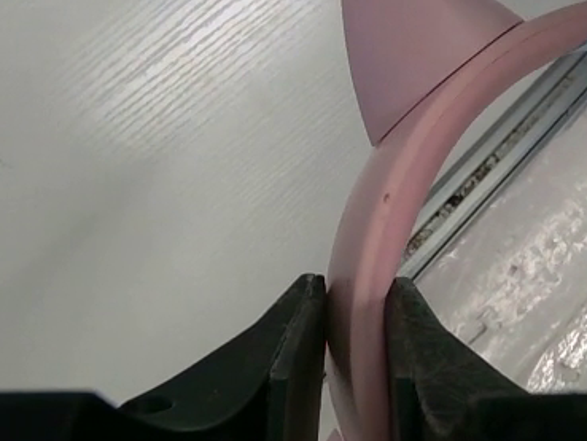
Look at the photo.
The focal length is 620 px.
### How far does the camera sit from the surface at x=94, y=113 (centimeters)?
Somewhere near 37.7 centimeters.

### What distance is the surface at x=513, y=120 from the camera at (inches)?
That's 15.6 inches.

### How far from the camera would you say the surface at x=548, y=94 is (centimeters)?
It's roughly 40.0 centimeters from the lens.

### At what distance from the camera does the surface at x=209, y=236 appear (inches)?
Depth: 14.7 inches.

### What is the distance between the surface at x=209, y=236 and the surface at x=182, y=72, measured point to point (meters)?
approx 0.100 meters

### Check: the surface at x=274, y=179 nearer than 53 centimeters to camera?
yes

